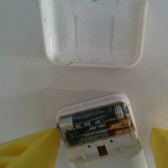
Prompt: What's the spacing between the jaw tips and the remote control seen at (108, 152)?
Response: Looks like 1.1cm.

